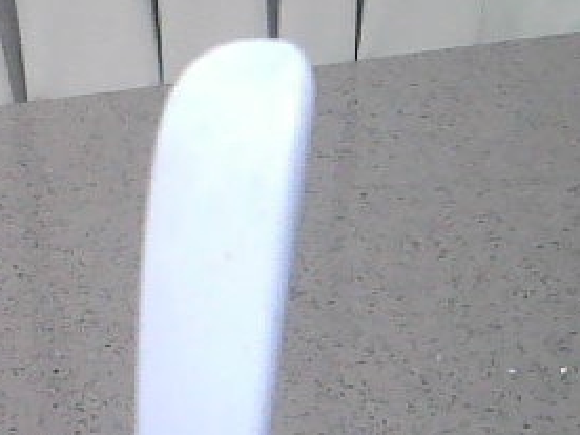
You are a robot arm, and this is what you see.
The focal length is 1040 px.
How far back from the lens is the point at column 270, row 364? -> 10.7cm
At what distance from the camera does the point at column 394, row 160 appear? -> 65.5cm
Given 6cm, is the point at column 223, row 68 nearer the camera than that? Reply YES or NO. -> NO
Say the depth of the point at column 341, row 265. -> 57.0cm
